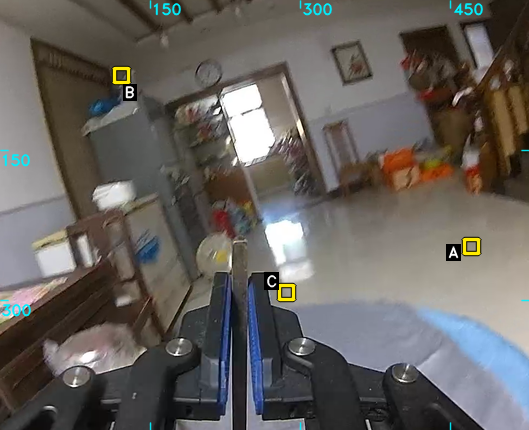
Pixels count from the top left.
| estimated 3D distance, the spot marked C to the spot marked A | 1.3 m. |
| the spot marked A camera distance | 1.9 m. |
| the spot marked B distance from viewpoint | 3.8 m. |
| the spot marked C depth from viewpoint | 2.3 m. |
